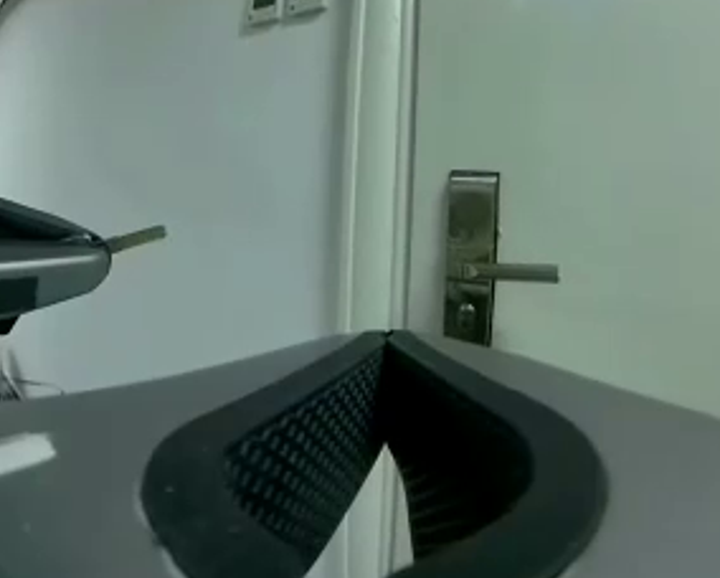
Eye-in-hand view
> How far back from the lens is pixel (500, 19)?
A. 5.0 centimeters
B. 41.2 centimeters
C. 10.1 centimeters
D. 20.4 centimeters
B
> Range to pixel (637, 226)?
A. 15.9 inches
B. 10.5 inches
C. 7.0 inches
A
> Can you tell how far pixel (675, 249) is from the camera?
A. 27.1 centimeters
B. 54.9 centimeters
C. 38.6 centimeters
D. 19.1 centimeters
C
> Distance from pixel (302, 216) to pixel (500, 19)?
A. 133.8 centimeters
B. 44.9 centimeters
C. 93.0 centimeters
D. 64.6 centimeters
B
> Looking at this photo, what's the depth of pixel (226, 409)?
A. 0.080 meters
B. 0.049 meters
A
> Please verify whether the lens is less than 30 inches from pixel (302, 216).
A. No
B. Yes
B
